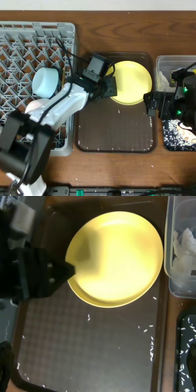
Check whether the distance from the camera to the spot at (44, 295) exceeds 51 centimetres.
No
Looking at this photo, what's the depth of the tissue seen at (192, 253)? Give it in centimetres. Just the number.
27.4
What's the length of the vector from the spot at (44, 295) to the tissue seen at (192, 253)? Give it in centimetres. Just the number.
23.1
Estimate how far the spot at (128, 229) lies from the spot at (182, 259) in the physical scene. Give it in centimetres. Just the number.
12.1
camera to the spot at (126, 333) distance pls
Give it in centimetres. Just the number.
30.5
Given 20 centimetres, is the spot at (128, 229) nearer the camera than that?
No
What's the range from the camera to the spot at (126, 316)? Give it in centimetres. Just the number.
31.1
